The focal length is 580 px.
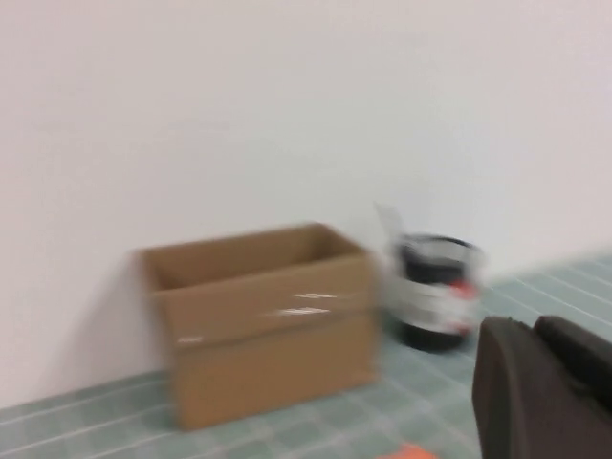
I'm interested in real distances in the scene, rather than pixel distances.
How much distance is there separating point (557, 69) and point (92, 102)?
0.562m

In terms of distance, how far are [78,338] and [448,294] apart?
1.215 feet

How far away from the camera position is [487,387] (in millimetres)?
107

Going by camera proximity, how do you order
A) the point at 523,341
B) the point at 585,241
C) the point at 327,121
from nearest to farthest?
1. the point at 523,341
2. the point at 327,121
3. the point at 585,241

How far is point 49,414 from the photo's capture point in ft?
1.722

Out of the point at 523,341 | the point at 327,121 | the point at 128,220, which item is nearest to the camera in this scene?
the point at 523,341

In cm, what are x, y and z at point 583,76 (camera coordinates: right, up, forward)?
(36.6, 21.7, 76.2)

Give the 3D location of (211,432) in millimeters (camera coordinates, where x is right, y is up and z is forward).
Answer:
(-78, -163, 501)

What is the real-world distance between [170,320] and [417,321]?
28.1cm

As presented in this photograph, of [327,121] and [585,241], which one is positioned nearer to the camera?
[327,121]

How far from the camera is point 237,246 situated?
1.919 ft

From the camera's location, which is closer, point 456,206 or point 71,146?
point 71,146

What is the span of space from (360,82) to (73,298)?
1.187ft

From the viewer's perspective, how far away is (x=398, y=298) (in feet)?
2.117

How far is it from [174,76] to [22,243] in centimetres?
20.0

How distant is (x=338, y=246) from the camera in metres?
0.585

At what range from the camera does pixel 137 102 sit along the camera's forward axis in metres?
0.524

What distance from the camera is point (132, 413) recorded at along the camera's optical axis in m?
0.526

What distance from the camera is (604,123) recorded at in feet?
2.640

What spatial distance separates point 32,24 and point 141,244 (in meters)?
0.208

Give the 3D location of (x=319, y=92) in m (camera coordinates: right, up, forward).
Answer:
(0.018, 0.155, 0.599)

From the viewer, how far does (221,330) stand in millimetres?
482

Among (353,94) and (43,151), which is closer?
(43,151)
